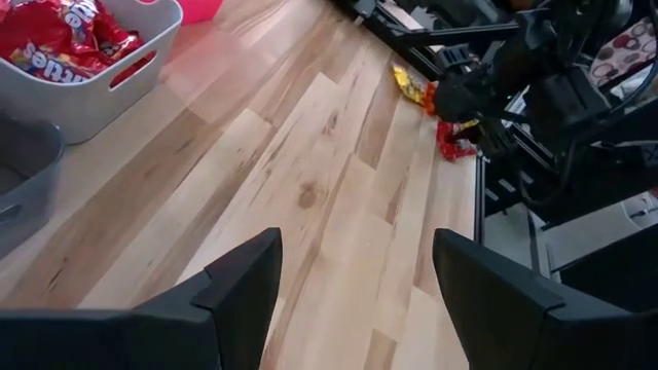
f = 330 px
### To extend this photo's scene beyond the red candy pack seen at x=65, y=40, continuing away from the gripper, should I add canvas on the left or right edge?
left

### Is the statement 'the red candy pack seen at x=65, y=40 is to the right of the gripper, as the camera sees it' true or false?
false

